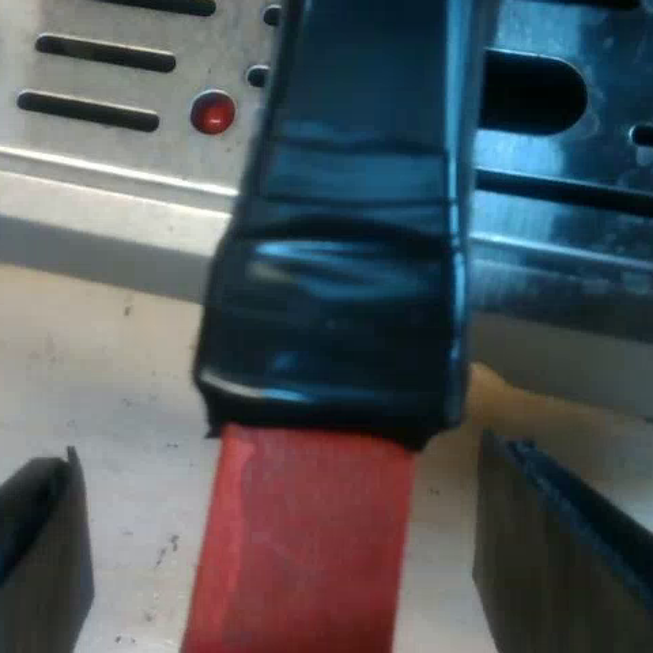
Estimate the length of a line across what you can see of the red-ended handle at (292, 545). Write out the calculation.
Physical span: about 2.0 cm
Edges: (204, 535), (402, 559)
Apparent span = sqrt((402 - 204)^2 + (559 - 535)^2) = 199 px
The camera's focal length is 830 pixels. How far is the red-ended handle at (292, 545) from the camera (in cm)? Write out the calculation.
Depth = focal length * physical span / apparent span = 830 * 2.0 / 199 = 8.3 cm
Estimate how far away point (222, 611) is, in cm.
8.2
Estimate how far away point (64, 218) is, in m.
0.204
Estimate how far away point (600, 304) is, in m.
0.180
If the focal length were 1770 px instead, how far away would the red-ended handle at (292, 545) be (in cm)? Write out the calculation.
Depth = focal length * physical span / apparent span = 1770 * 2.0 / 199 = 17.8 cm
